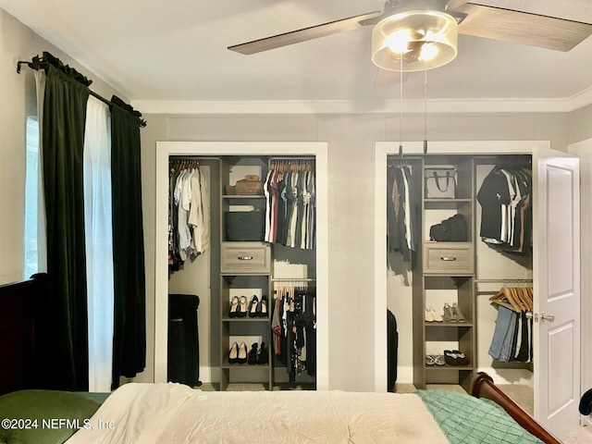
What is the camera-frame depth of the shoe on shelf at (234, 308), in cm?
344.1
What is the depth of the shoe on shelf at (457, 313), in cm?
342.0
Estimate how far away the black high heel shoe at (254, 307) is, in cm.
343.4
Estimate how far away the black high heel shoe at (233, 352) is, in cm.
338.7
